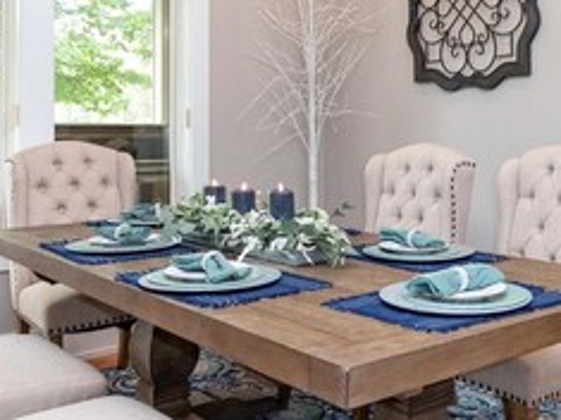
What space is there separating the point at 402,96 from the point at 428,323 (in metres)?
3.05

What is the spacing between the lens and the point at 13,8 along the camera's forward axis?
399cm

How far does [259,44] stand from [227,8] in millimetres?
257

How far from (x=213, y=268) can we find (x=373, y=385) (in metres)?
0.68

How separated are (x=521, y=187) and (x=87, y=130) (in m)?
2.40

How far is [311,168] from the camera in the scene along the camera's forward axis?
4542 mm

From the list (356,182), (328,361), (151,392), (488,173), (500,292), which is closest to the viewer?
(328,361)

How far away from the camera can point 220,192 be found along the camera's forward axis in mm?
2799

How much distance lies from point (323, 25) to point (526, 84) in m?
1.44

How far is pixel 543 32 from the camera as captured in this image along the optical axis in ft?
11.7

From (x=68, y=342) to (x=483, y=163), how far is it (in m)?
2.24

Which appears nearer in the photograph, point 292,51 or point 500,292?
point 500,292

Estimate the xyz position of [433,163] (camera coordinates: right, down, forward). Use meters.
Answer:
(0.58, -0.17, 2.98)

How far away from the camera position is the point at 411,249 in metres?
2.19

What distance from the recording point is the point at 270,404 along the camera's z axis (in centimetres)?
305

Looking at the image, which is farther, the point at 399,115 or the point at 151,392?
the point at 399,115

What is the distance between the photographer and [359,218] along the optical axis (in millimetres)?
4600

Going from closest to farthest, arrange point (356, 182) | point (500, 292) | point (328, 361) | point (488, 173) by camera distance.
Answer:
point (328, 361), point (500, 292), point (488, 173), point (356, 182)

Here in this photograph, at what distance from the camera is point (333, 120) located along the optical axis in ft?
15.6

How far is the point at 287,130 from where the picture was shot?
4.79 metres

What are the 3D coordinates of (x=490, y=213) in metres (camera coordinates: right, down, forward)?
(1.06, 0.02, 3.95)

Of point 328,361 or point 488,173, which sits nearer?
point 328,361

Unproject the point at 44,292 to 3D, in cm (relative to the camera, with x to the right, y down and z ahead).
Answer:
(-86, 31, 315)
